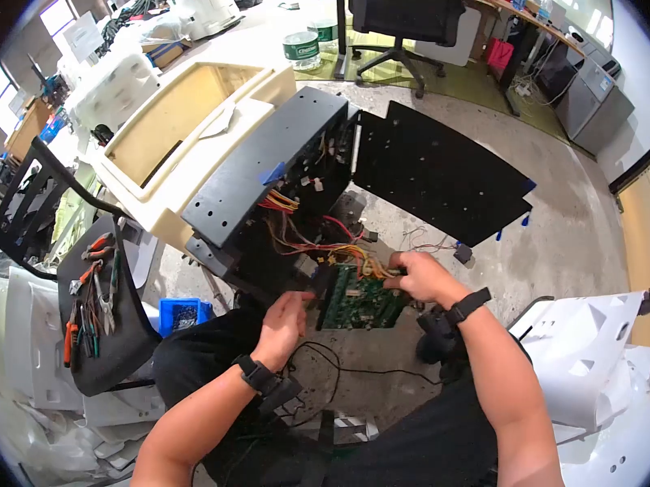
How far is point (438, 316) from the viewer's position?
319 mm

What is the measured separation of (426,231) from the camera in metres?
0.885

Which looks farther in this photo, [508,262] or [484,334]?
[508,262]

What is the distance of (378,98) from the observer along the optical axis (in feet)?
3.847

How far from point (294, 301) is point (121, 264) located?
0.417 metres

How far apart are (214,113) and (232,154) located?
11.7cm

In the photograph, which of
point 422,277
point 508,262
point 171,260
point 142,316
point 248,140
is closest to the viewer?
point 248,140

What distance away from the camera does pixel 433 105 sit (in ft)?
3.727

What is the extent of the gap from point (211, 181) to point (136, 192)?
0.156 metres

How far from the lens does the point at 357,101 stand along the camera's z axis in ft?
3.819

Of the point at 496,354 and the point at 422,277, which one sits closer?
the point at 496,354

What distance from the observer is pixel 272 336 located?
324mm

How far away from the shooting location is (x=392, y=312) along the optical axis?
17.64 inches

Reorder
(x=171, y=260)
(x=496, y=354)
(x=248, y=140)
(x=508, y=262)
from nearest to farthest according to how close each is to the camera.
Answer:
1. (x=496, y=354)
2. (x=248, y=140)
3. (x=508, y=262)
4. (x=171, y=260)

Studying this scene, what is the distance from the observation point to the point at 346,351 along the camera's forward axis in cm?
74.8

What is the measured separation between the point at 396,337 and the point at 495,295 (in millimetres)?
425

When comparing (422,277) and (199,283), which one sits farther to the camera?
(199,283)

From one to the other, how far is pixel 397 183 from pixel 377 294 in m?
0.237

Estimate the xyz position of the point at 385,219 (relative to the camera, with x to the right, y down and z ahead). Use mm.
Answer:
(224, -90, 909)

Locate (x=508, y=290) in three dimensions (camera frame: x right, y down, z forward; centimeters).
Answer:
(70.4, 17.2, 76.4)

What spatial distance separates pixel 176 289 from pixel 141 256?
0.971 feet

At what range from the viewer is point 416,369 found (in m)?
0.708

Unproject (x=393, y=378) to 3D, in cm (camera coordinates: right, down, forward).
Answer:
(22.1, 43.6, 70.5)
